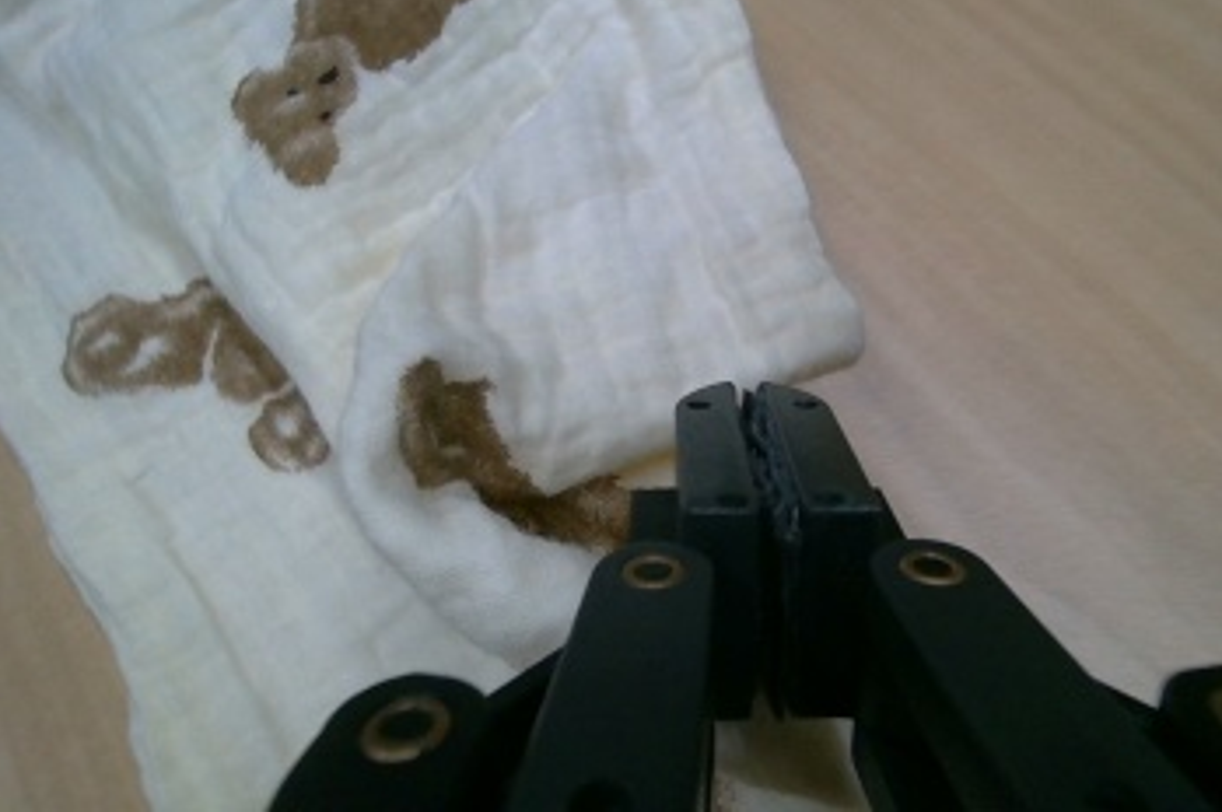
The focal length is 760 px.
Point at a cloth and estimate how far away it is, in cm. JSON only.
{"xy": [376, 225], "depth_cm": 13.6}
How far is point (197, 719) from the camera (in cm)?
13.0
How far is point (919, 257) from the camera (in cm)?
16.2
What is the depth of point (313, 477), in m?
0.147
